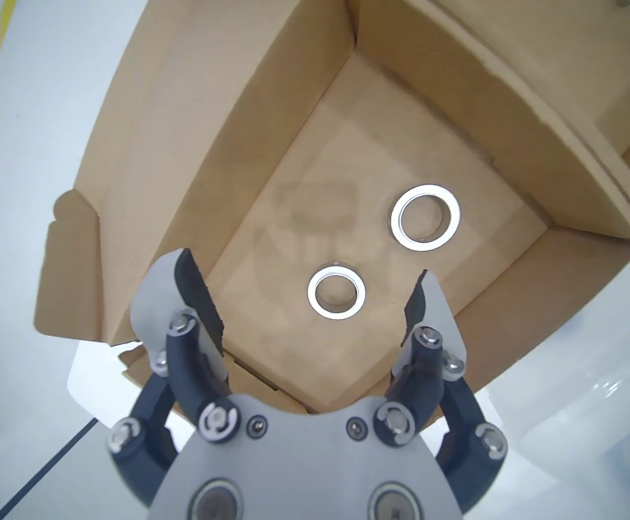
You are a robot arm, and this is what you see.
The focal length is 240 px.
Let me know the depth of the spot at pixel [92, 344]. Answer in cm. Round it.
approx. 29 centimeters
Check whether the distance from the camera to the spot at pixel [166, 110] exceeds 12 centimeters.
yep
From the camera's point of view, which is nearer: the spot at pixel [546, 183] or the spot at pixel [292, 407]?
the spot at pixel [546, 183]
